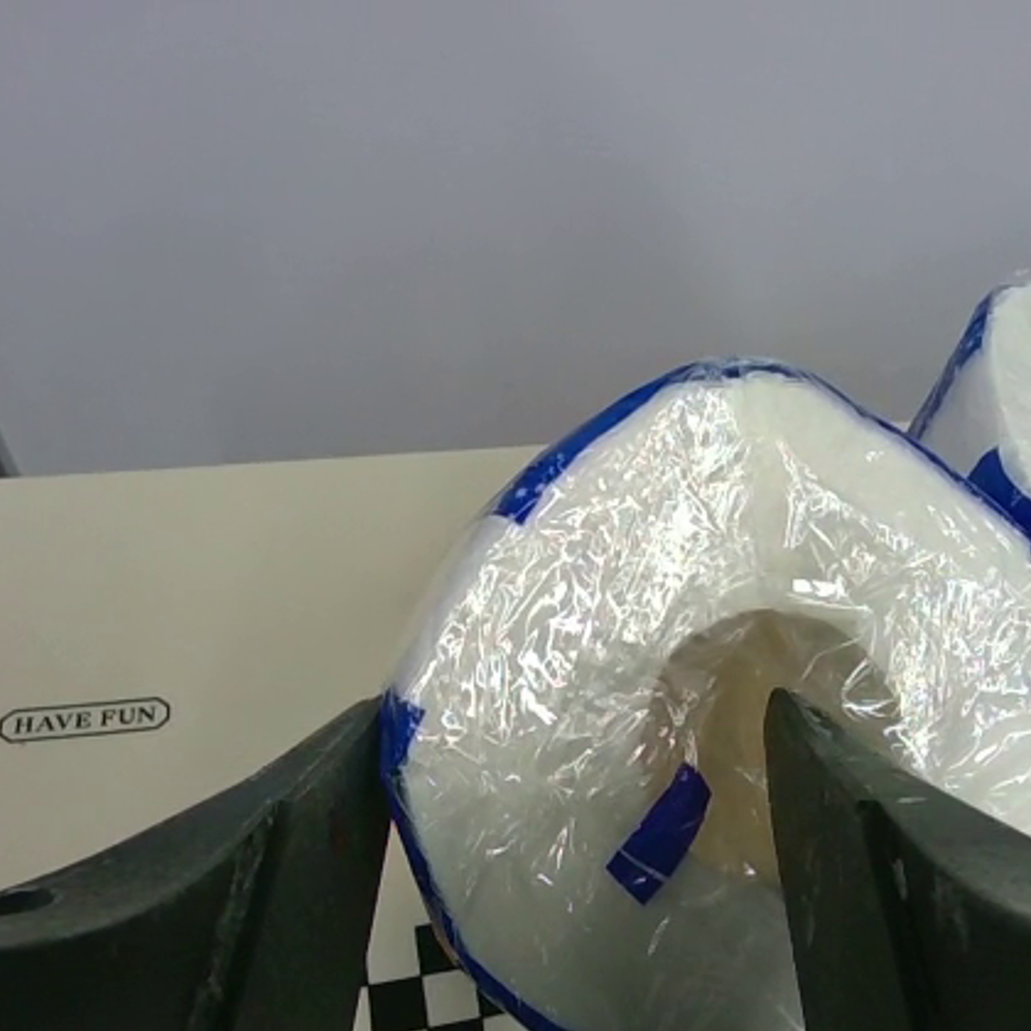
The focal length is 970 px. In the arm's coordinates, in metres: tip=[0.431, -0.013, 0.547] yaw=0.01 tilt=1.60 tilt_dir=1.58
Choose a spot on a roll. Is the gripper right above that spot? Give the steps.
Roll: pixel (732, 538)
Where the gripper would land: (580, 713)
Offset right in the image ~ 0.019 m
Offset up in the image ~ 0.011 m
Image right, in the arm's axes = (cos(yaw), sin(yaw)) = (cos(0.01), sin(0.01)) = (1.000, 0.010)
Image up, in the arm's axes = (-sin(yaw), cos(yaw)) = (-0.010, 1.000)
Move = offset right * image right + offset up * image up = 0.019 * (1.000, 0.010) + 0.011 * (-0.010, 1.000) = (0.019, 0.011) m
New position = tip + move = (0.431, -0.013) + (0.019, 0.011) = (0.450, -0.002) m
Length of the move = sqrt(0.019**2 + 0.011**2) = 0.022 m
Lined up (within 0.02 m)? 0.022 >= 0.02, so no
